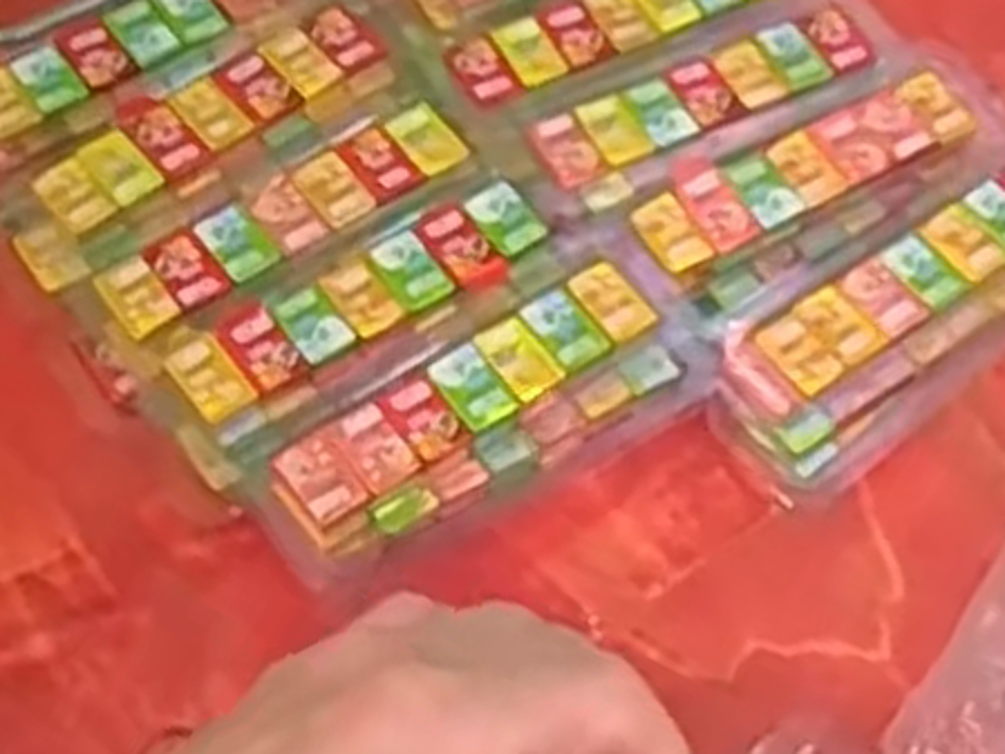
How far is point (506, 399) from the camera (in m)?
0.46
